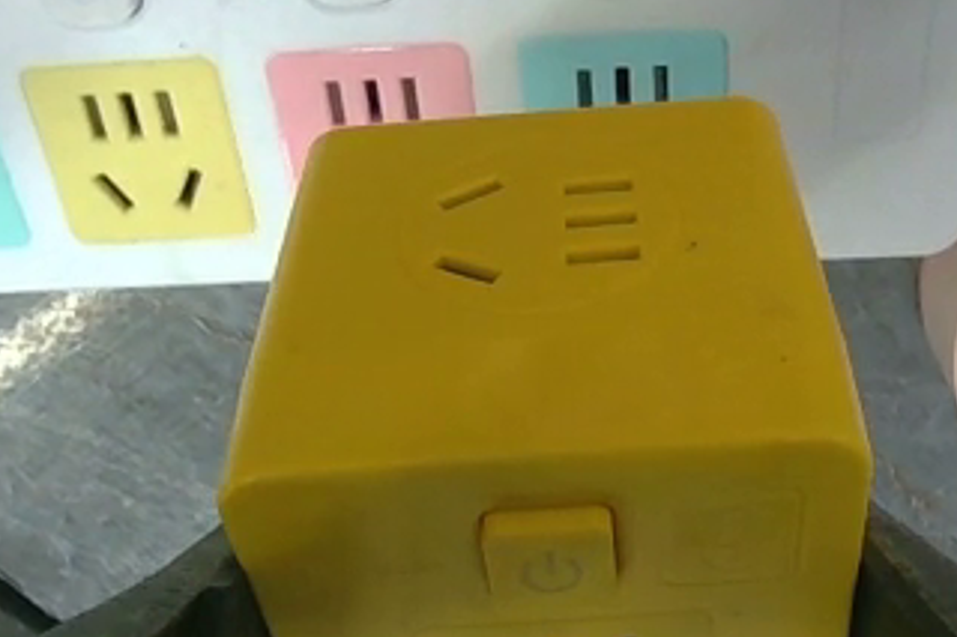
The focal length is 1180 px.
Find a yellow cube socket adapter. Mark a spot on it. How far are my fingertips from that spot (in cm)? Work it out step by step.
Where the fingertips would meet: at (568, 507), depth ≈ 14.9 cm
Yellow cube socket adapter: at (545, 497), depth ≈ 10.5 cm
Ahead = object depth - fingertip depth = 10.5 - 14.9 = -4.4 cm
Right of the fingertips ≈ -0.2 cm
Down from the fingertips ≈ -0.7 cm
Total distance = √(ahead² + right² + down²) = √((-4.4)² + (-0.2)² + (-0.7)²) = 4.5 cm
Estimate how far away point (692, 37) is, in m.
0.19
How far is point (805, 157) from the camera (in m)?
0.20
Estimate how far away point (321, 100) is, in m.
0.20
